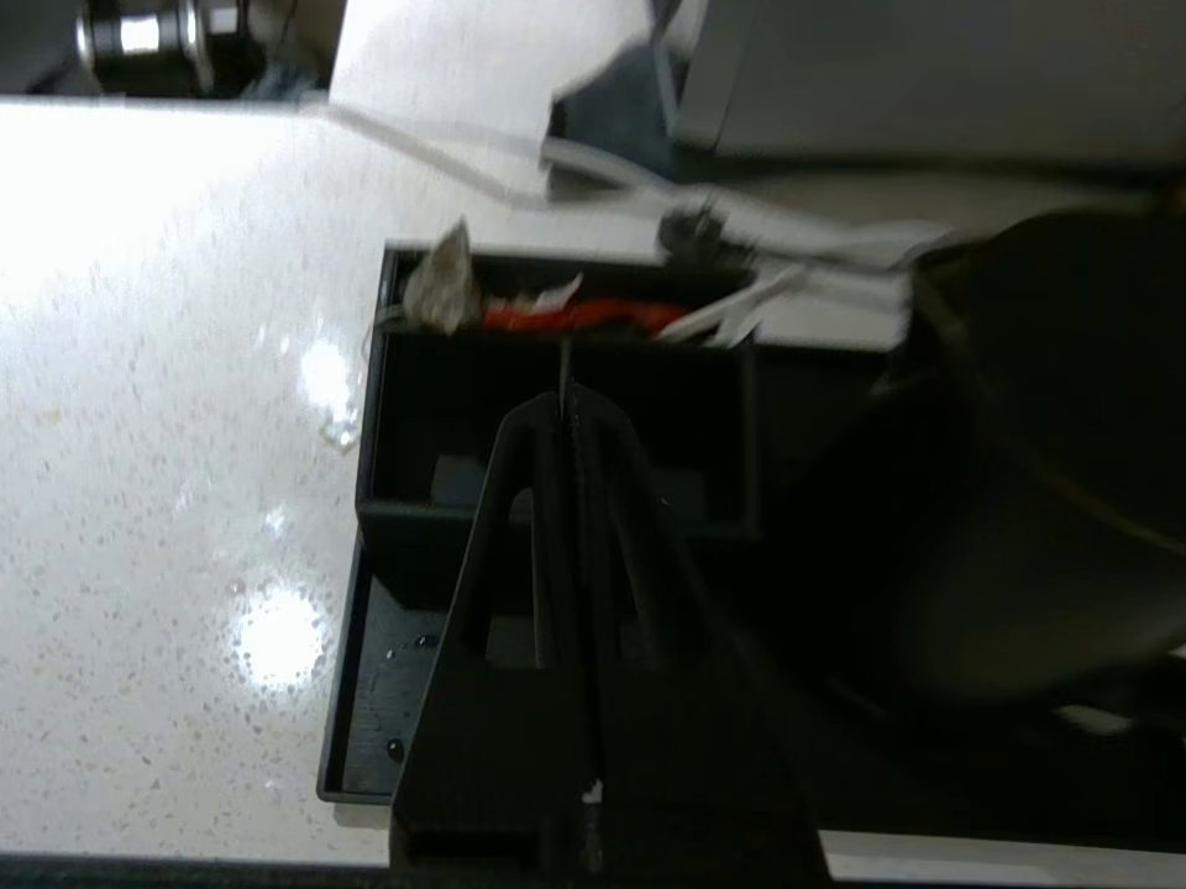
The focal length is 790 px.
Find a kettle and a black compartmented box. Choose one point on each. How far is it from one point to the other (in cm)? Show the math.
Kettle: at (1030, 526), depth ~ 21.8 cm
Black compartmented box: at (739, 411), depth ~ 33.0 cm
Gap in the image plane ~ 6.1 cm
Depth gap = 33.0 - 21.8 = 11.2 cm
Straight-line distance = sqrt(gap in the image plane**2 + depth gap**2) = sqrt(6.1**2 + 11.2**2) = 12.8 cm
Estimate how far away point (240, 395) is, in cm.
40.3
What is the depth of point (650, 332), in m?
0.348
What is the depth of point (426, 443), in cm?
37.4
